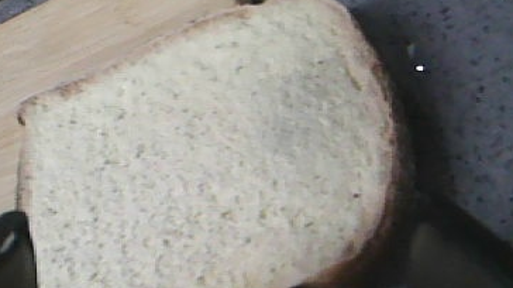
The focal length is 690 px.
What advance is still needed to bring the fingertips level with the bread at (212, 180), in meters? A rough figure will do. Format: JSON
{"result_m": 0.09}

